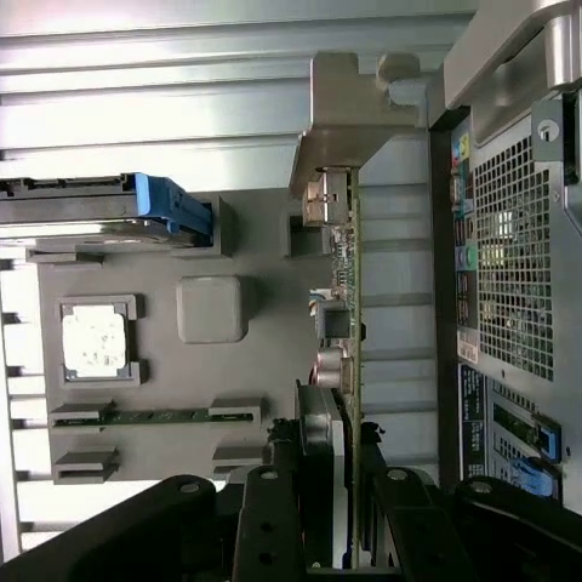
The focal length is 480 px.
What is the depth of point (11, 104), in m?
0.35
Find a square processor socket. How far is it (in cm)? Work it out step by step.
Pixel: (97, 334)
Opposite edges: (99, 296), (102, 387)
Apparent size = sqrt((102 - 99)^2 + (387 - 296)^2) = 91 px
True size ≈ 6.4 cm
Distance = focal length * true size / apparent size = 480 * 6.4 / 91 = 33.8 cm
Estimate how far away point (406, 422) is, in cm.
35.2
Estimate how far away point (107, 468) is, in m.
0.34
